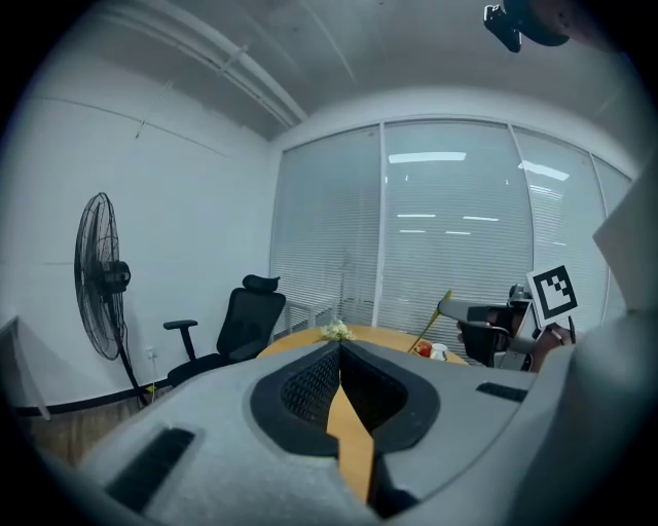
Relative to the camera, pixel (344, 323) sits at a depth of 116 cm.
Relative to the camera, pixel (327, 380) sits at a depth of 8 cm.
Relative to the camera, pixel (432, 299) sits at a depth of 89 cm.
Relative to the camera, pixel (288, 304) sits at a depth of 140 cm.
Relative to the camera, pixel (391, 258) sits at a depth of 101 cm.
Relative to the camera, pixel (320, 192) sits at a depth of 127 cm.
